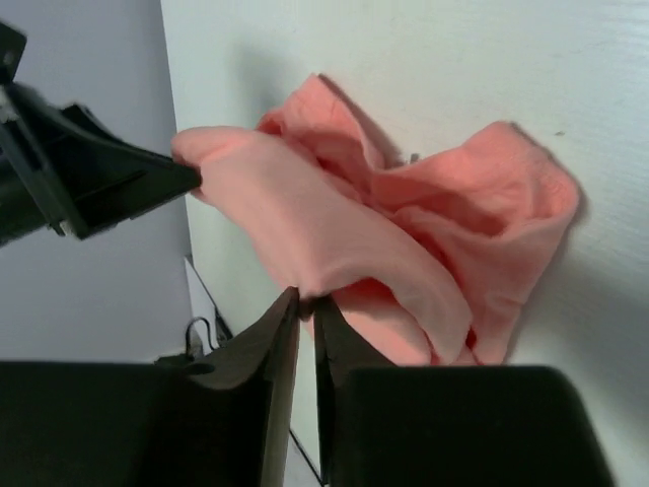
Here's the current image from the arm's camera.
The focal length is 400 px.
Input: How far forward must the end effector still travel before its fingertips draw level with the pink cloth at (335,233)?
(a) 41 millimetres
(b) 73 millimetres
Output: a
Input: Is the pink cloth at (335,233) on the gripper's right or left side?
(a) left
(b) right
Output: b
